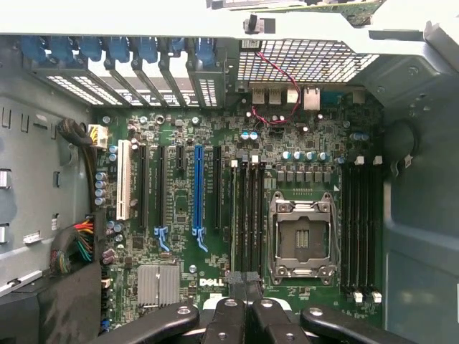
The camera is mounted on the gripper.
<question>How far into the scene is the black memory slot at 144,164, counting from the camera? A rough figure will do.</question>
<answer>Approximately 31 cm.</answer>
